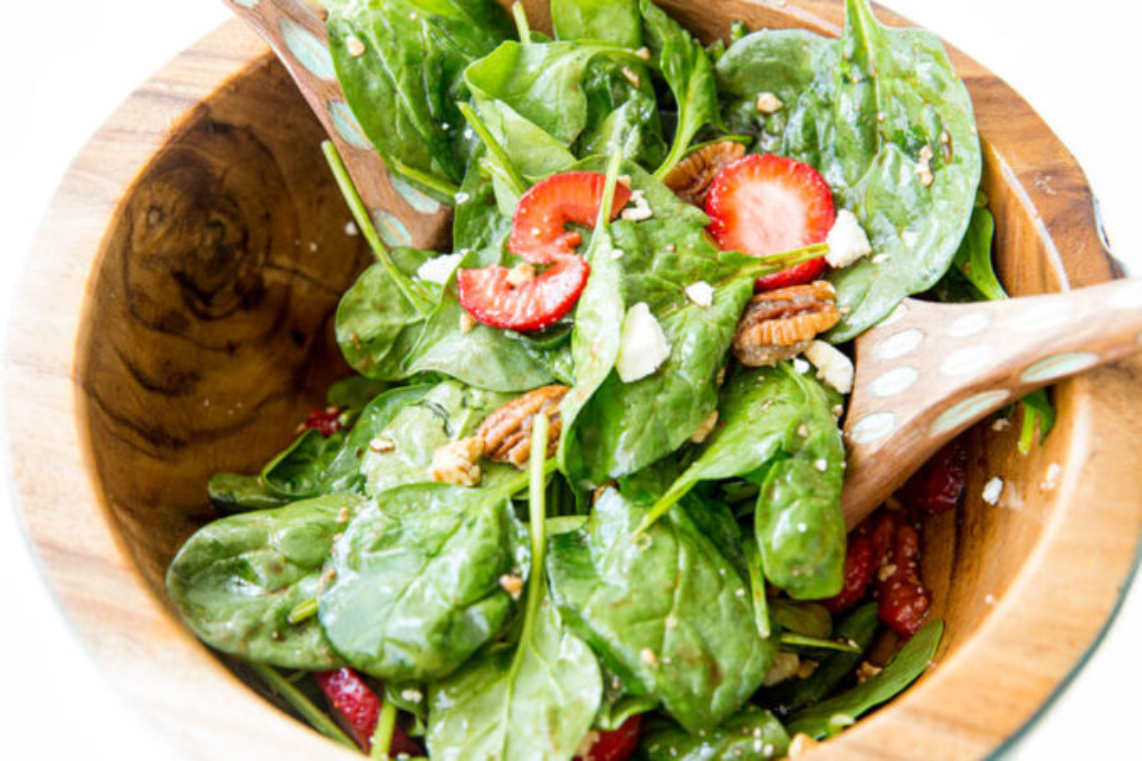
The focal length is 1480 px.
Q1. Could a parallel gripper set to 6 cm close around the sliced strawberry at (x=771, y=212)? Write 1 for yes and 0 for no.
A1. 1

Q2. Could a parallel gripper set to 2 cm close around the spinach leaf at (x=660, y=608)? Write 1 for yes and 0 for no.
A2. 0

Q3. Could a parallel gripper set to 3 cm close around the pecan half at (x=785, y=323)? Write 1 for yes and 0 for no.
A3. 1

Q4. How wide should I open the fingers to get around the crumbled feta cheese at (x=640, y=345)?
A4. 1.1 cm.

